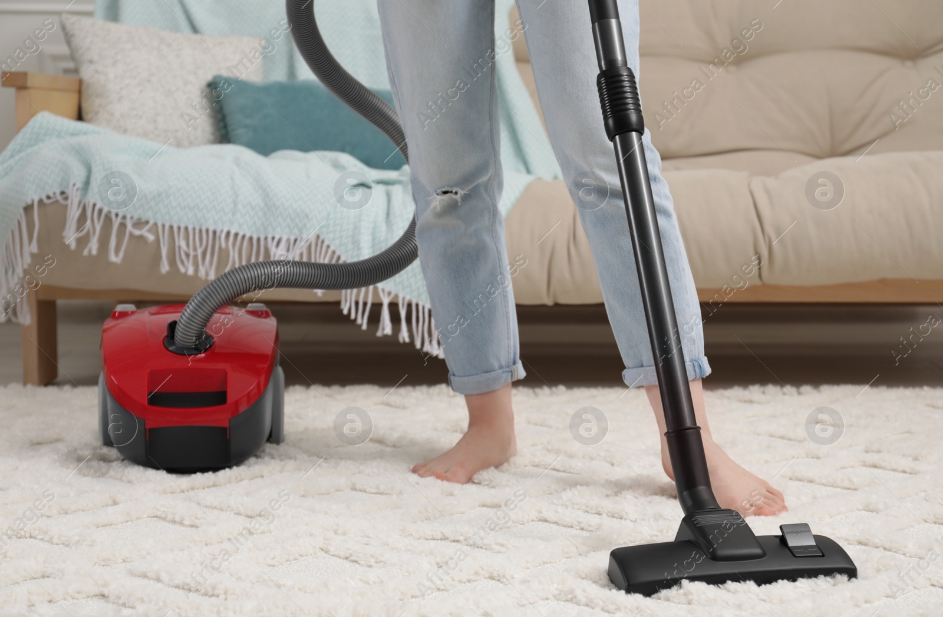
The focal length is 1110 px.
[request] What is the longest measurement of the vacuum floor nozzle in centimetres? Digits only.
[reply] 24
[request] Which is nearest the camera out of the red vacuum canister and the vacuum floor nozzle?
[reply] vacuum floor nozzle
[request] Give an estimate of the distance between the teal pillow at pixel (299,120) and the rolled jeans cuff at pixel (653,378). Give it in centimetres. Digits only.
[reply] 145
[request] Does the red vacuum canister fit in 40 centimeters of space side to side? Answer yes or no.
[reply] Yes.
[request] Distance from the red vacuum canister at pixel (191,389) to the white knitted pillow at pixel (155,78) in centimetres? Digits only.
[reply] 120
